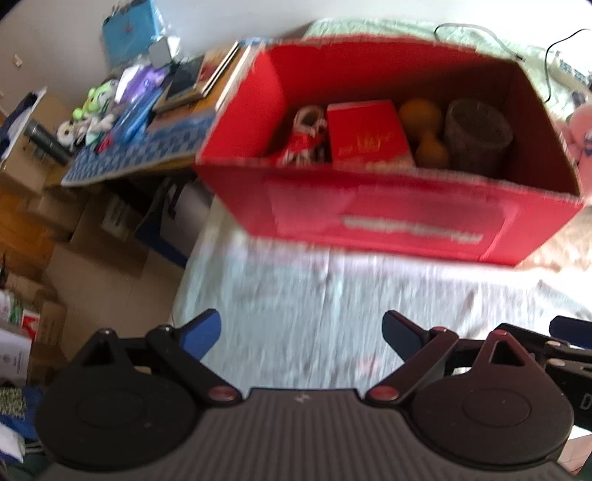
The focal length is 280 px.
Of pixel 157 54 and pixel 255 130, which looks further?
pixel 157 54

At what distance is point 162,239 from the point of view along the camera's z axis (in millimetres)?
847

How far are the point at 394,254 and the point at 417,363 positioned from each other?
7.96 inches

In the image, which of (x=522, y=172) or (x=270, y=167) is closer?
(x=270, y=167)

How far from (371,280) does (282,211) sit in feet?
0.353

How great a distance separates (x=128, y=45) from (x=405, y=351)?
0.975 metres

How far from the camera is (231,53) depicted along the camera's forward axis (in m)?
0.495

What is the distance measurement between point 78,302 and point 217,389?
6.496ft

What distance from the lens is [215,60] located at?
48.4 cm

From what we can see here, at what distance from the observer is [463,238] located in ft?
0.657

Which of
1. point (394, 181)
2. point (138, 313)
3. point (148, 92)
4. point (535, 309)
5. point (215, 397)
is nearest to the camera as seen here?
point (215, 397)

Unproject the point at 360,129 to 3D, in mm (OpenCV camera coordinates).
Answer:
(60, -126, 276)

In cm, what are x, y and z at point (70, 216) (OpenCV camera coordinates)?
(-97.6, -12.1, 82.6)

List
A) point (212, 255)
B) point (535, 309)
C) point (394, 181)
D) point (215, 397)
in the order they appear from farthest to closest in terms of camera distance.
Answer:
point (212, 255) > point (535, 309) > point (394, 181) > point (215, 397)

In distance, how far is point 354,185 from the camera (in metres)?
0.172

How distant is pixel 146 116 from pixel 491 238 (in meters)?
0.649

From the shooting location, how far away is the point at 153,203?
2.886ft

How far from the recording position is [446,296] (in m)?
0.237

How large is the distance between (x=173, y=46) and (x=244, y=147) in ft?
2.127

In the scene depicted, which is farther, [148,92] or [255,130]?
[148,92]

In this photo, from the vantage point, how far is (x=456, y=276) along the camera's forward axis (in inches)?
9.51

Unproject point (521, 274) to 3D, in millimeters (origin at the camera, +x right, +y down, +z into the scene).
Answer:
(228, 30, 223)

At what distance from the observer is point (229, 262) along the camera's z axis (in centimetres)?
29.8
